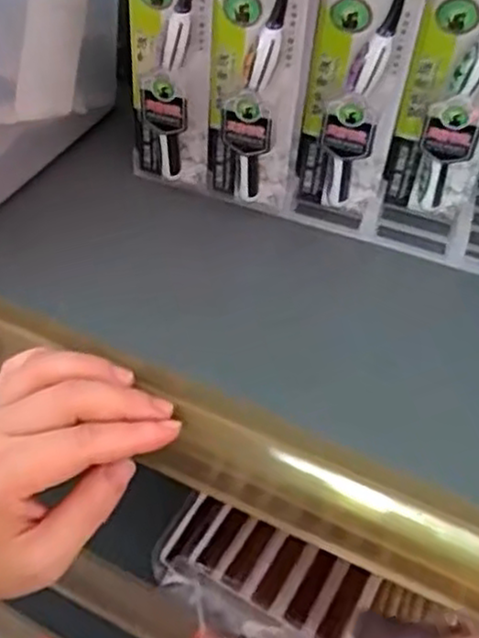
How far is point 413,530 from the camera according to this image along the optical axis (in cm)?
33.3

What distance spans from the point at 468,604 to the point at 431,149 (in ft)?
0.760

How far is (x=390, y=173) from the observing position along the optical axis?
45.8 cm

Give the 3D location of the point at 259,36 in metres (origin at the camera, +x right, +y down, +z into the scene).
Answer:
(0.010, -0.148, 0.357)

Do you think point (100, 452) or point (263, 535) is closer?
point (100, 452)

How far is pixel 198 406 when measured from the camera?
0.343 metres

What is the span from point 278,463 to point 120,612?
0.930 feet

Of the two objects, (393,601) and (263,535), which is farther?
(263,535)

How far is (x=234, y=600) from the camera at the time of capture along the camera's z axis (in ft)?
1.729

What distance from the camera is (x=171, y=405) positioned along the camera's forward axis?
1.116ft

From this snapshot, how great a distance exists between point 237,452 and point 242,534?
0.224m

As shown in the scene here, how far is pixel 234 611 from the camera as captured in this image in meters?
0.524

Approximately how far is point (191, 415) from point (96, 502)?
57 millimetres

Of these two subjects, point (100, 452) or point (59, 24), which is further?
point (59, 24)

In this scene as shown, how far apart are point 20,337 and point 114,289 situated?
0.136 meters

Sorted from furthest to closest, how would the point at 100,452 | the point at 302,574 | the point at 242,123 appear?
the point at 302,574 → the point at 242,123 → the point at 100,452

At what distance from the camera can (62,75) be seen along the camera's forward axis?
438 millimetres

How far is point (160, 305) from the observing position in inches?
19.40

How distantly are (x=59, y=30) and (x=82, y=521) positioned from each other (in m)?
0.284

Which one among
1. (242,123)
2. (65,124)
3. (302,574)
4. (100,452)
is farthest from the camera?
(302,574)

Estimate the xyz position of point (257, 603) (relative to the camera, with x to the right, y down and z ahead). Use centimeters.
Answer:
(0.9, 18.6, 52.2)

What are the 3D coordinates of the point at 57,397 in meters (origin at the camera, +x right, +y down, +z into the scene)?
(-0.084, 0.035, 0.328)

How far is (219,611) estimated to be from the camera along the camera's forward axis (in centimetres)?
52.6
